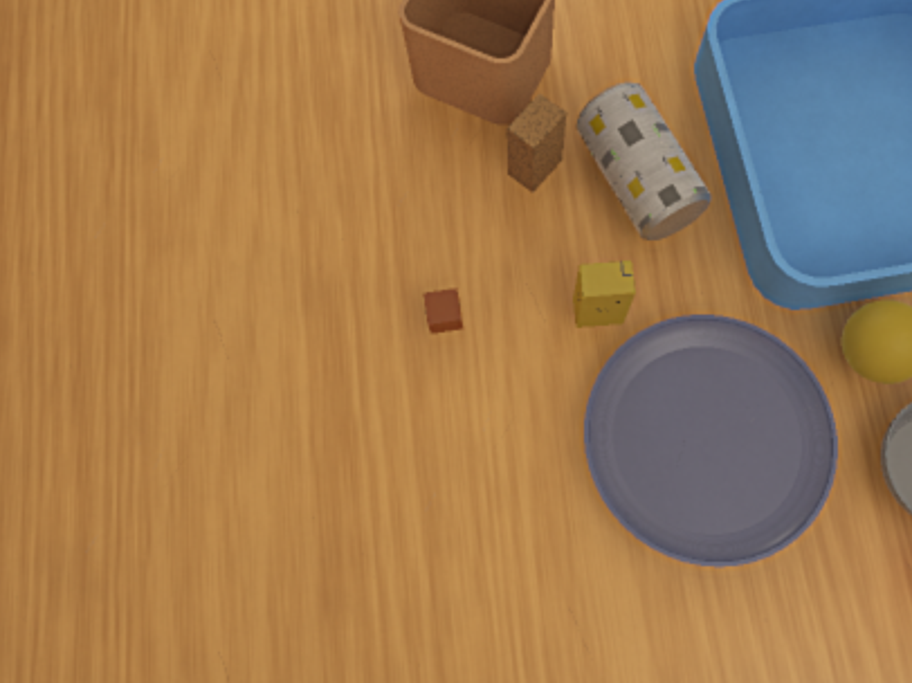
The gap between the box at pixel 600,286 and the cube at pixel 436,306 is 4 in.
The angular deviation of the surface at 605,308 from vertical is 0°.
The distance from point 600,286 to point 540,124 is 6 in.
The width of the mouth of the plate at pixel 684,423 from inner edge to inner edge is 8 in.
